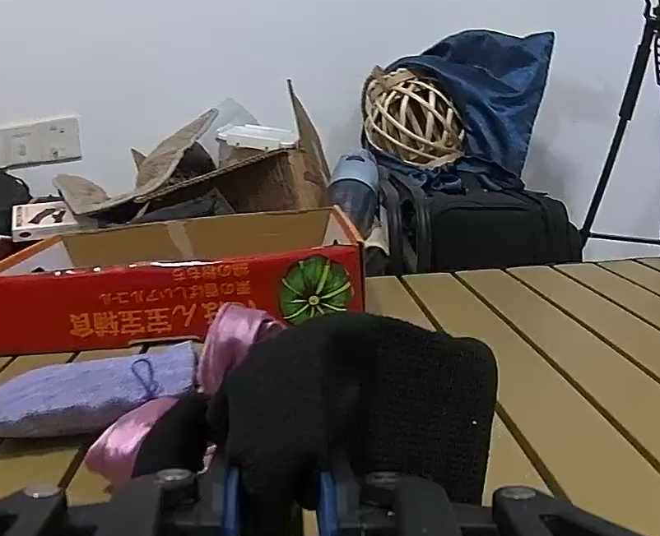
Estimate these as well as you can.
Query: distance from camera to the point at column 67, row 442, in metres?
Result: around 0.324 m
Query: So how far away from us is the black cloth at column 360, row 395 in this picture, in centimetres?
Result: around 13.5 cm
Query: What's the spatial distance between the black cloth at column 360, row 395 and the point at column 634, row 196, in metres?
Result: around 1.364 m
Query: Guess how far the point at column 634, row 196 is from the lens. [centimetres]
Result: around 128.9 cm
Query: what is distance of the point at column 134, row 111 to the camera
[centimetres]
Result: around 119.3 cm
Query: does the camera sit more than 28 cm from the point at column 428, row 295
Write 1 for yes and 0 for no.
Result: 1
